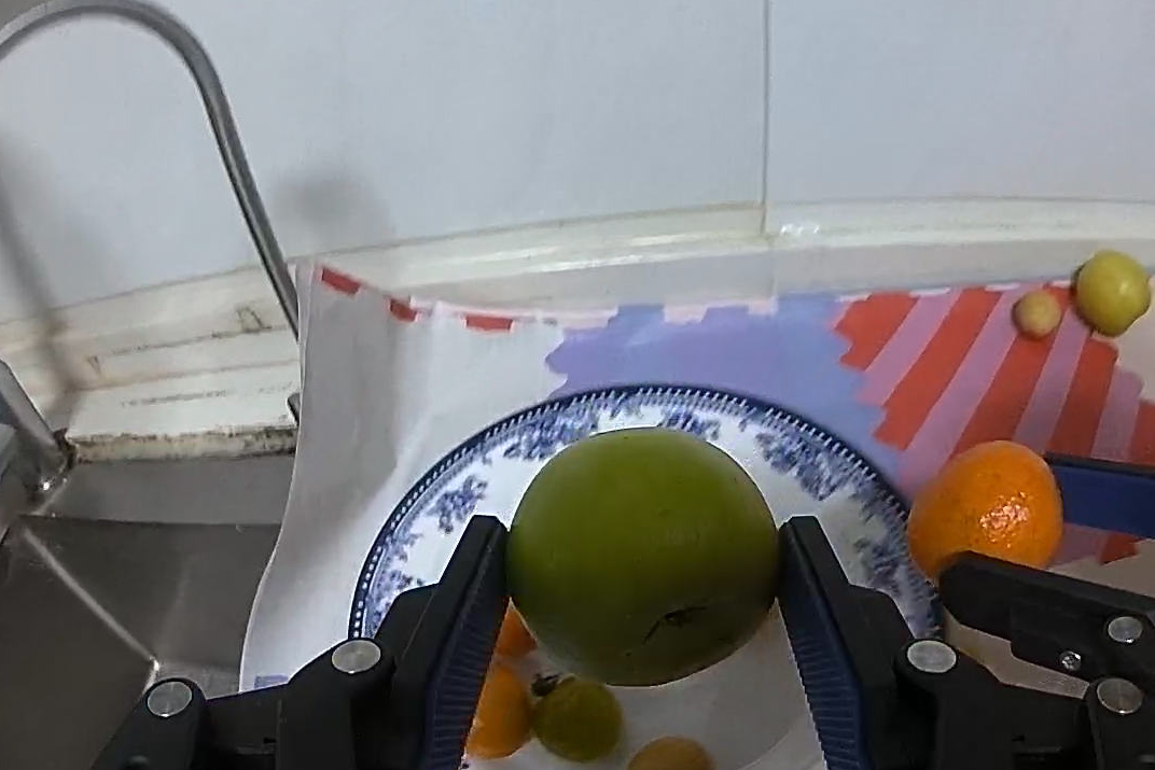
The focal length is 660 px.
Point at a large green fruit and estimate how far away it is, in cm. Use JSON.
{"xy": [640, 551], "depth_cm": 9.7}
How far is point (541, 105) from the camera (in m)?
0.30
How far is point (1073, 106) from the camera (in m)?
0.30
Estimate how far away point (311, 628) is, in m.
0.23
